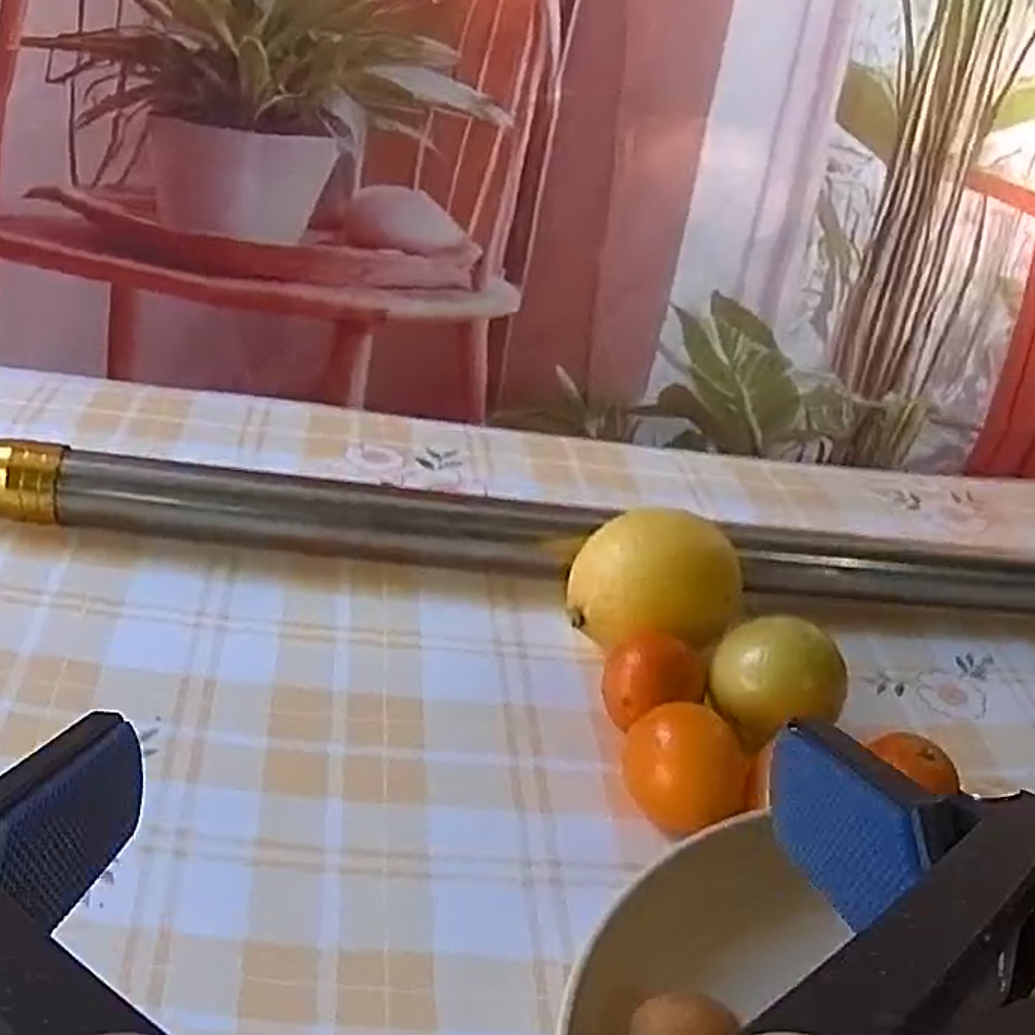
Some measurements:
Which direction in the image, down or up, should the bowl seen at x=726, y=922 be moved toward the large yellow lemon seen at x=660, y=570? up
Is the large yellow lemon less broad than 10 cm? yep
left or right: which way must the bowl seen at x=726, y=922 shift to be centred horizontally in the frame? left
